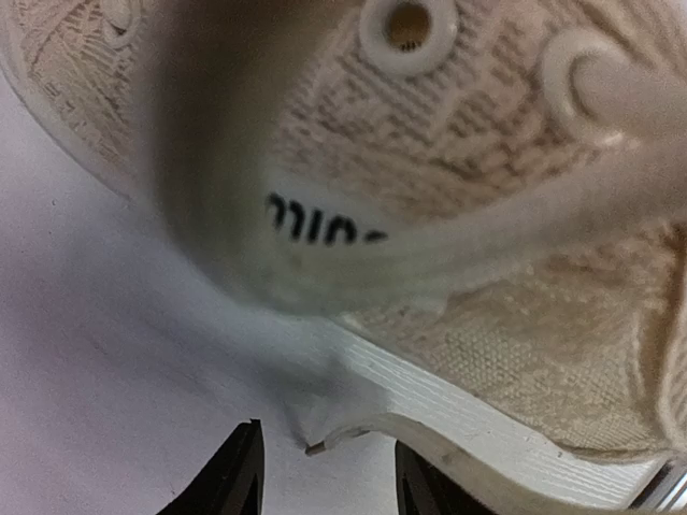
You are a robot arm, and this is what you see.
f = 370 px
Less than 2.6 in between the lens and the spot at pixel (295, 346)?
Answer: Nope
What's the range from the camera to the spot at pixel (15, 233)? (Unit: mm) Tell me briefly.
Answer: The spot at pixel (15, 233) sits 95 mm from the camera.
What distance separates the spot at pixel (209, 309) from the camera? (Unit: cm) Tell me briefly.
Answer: The distance between the lens and the spot at pixel (209, 309) is 10.1 cm.
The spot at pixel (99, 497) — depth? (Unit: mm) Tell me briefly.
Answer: The z-distance from the camera to the spot at pixel (99, 497) is 115 mm.
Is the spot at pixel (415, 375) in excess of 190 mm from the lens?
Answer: Nope
